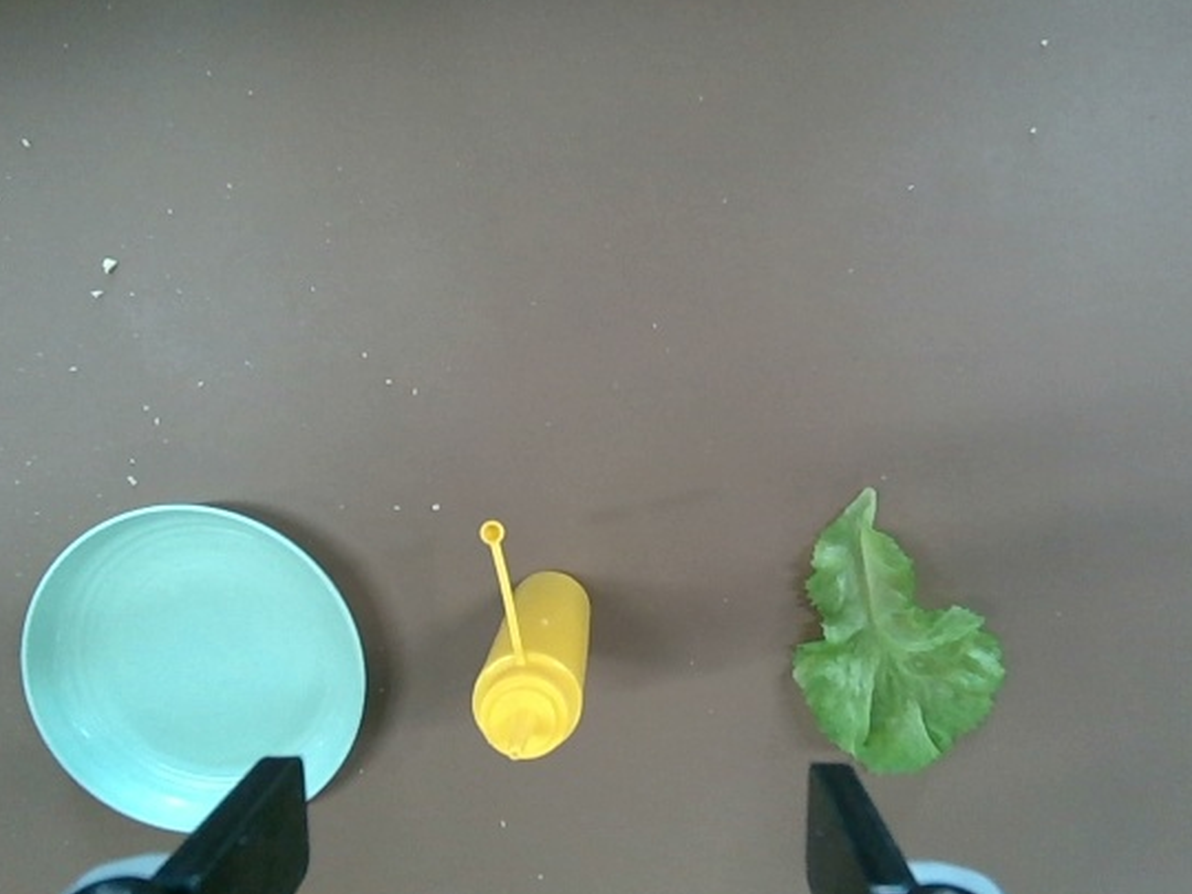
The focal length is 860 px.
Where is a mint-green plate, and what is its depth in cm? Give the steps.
Position in the image: (190, 650)
Edges: (29, 708), (350, 616)
Size in the image = √((350 - 29)² + (708 - 616)²) = 334 px
Physical size ≈ 19.5 cm
Distance = focal length × physical size / size in the image = 860 × 19.5 / 334 = 50.2 cm
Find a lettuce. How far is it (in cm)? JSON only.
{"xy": [897, 678], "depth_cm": 49.9}
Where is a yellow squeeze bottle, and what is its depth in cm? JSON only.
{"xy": [530, 683], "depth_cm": 35.6}
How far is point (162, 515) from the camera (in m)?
0.478
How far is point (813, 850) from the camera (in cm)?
14.3
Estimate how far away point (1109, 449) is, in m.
0.490
